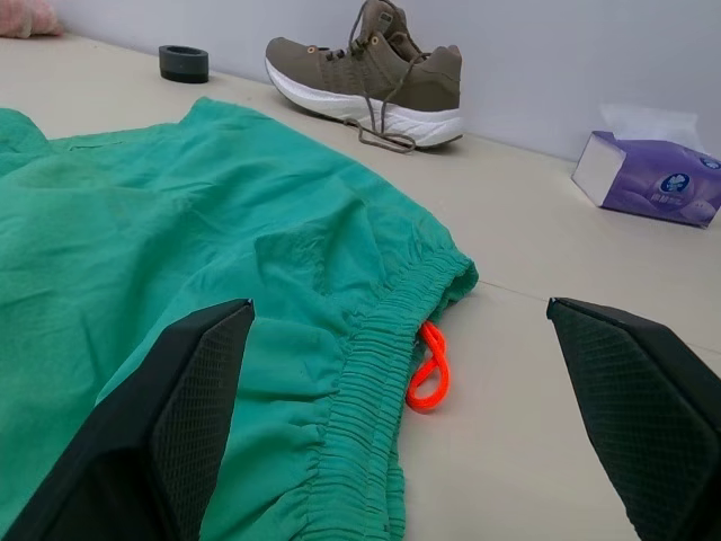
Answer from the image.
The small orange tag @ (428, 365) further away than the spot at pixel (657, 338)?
Yes.

